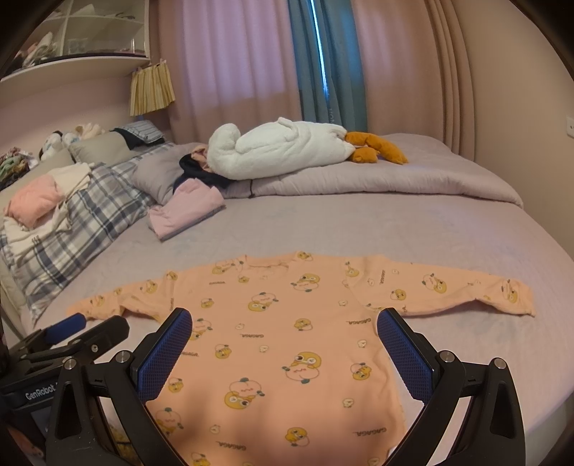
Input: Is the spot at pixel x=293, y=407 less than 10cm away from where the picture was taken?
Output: No
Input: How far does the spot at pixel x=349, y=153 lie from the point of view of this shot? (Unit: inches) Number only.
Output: 31.9
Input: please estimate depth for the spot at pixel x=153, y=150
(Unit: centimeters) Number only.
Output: 110.1
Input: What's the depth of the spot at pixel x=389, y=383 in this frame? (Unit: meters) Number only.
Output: 0.210
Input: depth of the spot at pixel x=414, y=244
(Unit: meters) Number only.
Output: 0.433
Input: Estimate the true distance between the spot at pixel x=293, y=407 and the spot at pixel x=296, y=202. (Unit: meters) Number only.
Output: 0.595
